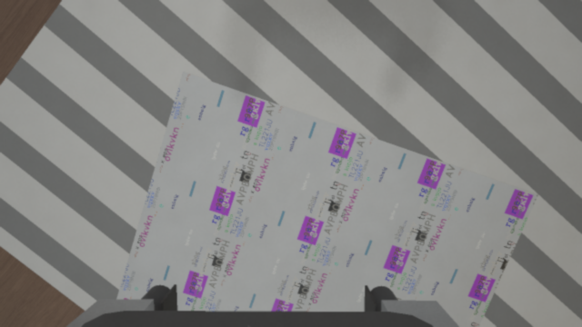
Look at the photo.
Q1. Which way should you move, and how far in each direction, so you point directly at the sheet of paper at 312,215? A rough figure will do.
A1. Roughly 3 cm right and 2 cm up.

Q2. how much do we shift the wrist sideways to center the fingers on the surface at 473,224
A rough figure will do.
A2. Looks like 16 cm right.

Q3. For the gripper to line up with the surface at 473,224, what vertical move in the gripper frame is needed? A rough figure will do.
A3. Jog 1 cm up.

Q4. Which do the jaws come closer to, the surface at 91,113 or the surface at 402,101?
A4. Should be the surface at 402,101.

Q5. would 3.7 cm of forward travel leave the gripper short of the sheet of paper
Yes or no?
A5. Yes

Q6. Advance the TCP 3.9 cm along its approach direction: would it remain short of the surface at 473,224? Yes or no?
A6. Yes

